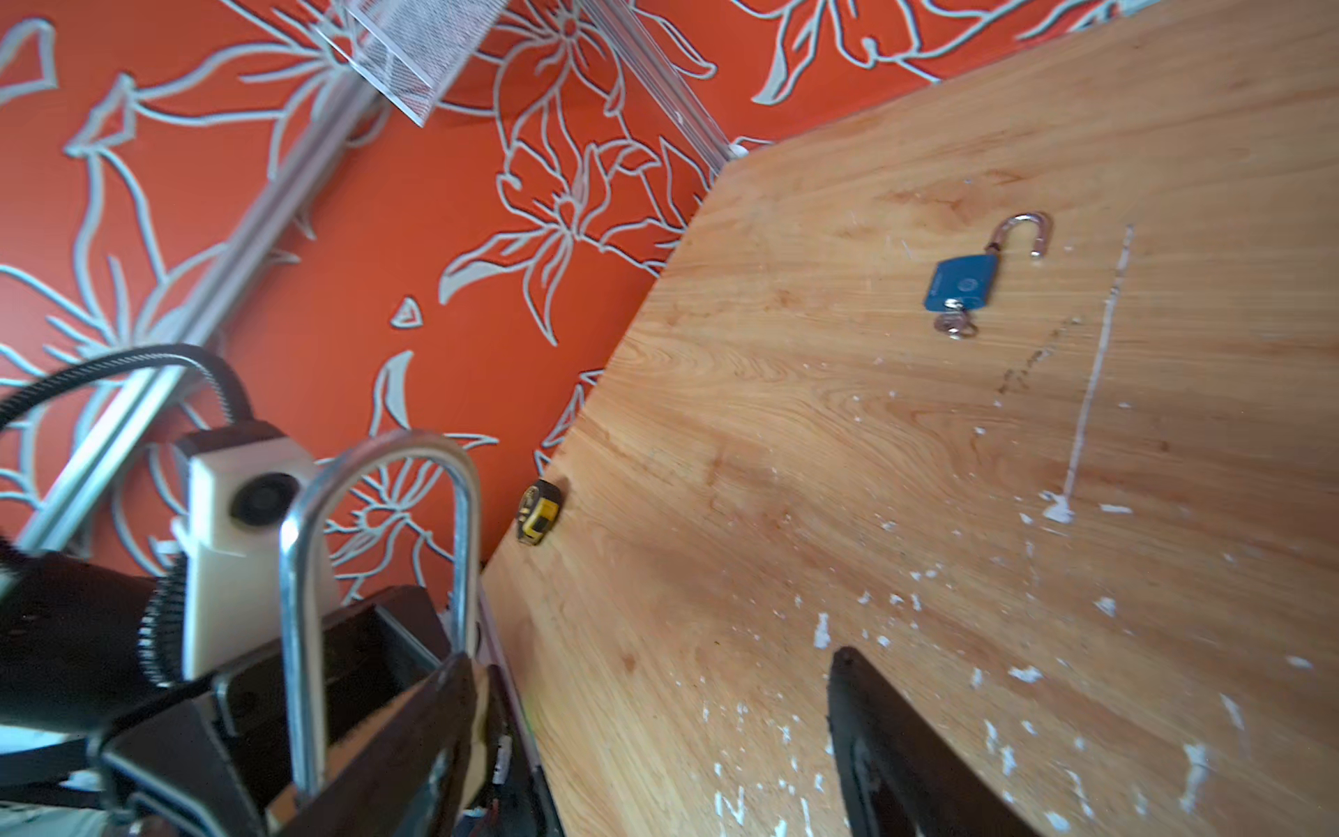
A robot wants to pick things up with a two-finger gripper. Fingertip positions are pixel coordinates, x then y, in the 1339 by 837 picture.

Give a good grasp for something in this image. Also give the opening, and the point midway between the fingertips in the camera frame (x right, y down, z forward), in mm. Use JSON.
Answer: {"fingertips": [[918, 294], [1011, 287]], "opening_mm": 60, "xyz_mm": [218, -75, 332]}

